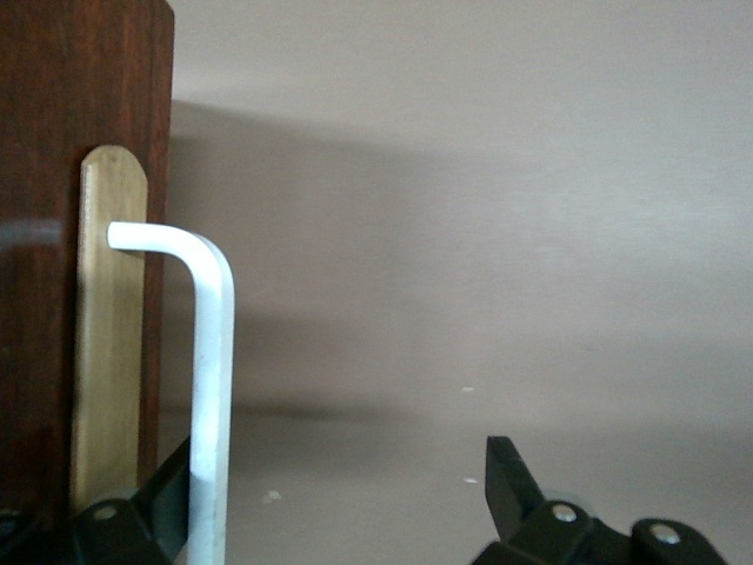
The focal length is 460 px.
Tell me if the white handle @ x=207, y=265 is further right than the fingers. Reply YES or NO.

NO.

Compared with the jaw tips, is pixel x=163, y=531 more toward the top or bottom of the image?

Bottom.

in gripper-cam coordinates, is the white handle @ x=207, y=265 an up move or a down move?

up

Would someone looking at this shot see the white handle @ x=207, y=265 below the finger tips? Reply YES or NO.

NO.

